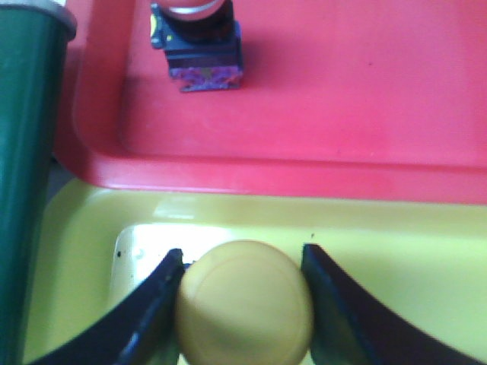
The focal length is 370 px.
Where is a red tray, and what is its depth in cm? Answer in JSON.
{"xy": [361, 100], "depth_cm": 20.2}
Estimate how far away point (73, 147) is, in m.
0.165
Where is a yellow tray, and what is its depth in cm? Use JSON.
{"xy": [418, 255], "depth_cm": 18.3}
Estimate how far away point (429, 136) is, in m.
0.197
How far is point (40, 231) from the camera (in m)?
0.134
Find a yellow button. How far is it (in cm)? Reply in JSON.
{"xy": [244, 307], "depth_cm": 9.1}
